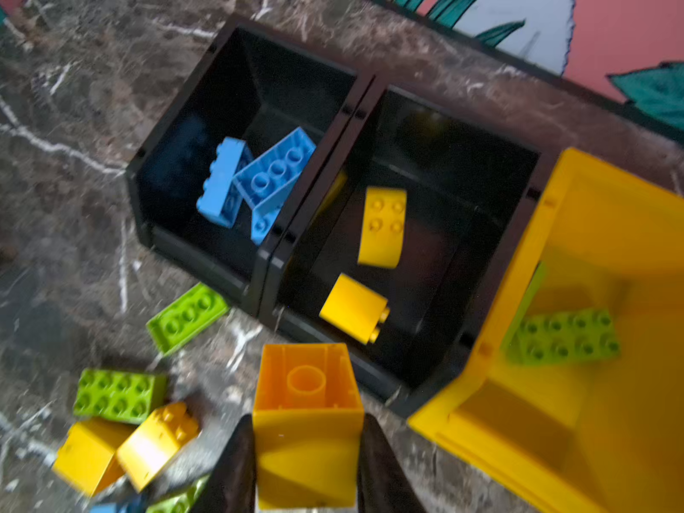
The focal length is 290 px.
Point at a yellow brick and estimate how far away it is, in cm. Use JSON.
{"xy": [168, 428], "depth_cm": 20.7}
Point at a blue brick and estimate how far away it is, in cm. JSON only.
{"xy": [265, 180], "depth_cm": 22.4}
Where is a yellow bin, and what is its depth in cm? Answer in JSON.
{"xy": [593, 437], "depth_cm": 18.7}
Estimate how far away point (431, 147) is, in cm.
21.3
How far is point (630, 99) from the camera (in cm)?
27.0
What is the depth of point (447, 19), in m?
0.308
